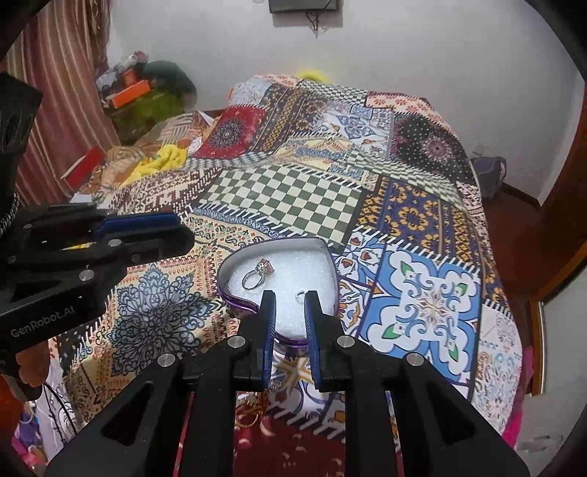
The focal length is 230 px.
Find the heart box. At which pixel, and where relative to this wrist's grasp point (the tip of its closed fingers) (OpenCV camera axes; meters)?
[234, 306], offset (-0.042, 0.014, 0.042)

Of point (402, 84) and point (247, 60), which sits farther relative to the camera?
point (247, 60)

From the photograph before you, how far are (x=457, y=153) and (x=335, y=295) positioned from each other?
0.604 meters

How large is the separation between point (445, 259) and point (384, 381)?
0.220m

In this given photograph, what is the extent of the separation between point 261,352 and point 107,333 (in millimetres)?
231

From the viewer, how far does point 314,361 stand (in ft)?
0.239

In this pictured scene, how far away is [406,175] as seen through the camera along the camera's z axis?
1.076 ft

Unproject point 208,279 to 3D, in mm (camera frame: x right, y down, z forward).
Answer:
(-76, 36, 211)

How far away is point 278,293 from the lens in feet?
0.588

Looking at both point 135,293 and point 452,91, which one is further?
point 452,91

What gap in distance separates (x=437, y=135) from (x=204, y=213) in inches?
25.13

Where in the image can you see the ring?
[252, 276]

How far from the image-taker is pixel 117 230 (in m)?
0.094

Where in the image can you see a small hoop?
(301, 295)

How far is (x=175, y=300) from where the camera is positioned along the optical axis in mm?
203

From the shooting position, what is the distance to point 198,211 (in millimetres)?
296

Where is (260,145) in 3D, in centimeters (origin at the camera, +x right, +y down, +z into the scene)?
(-6.6, -25.1, 54.9)

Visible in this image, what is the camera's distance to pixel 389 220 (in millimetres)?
259

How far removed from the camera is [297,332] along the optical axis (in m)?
0.150

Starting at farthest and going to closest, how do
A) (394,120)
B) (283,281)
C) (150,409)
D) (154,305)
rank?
(394,120) > (154,305) > (283,281) > (150,409)
